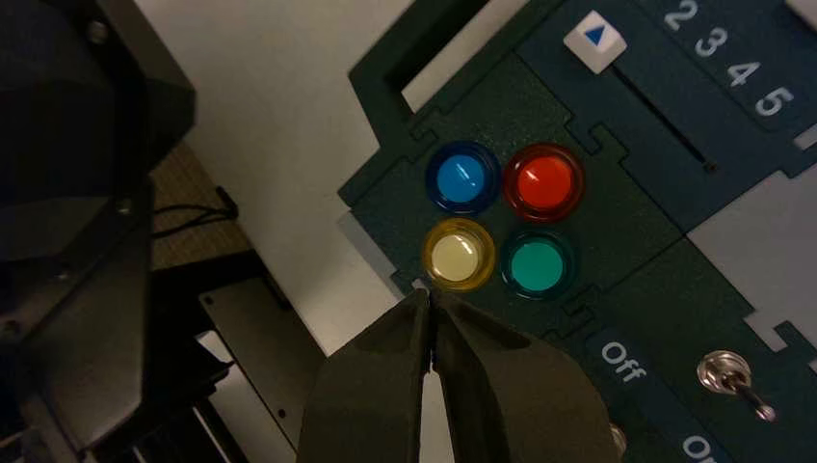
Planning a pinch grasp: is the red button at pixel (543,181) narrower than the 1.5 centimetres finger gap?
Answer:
Nope
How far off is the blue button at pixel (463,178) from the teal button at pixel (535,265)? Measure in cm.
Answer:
They're about 4.6 centimetres apart.
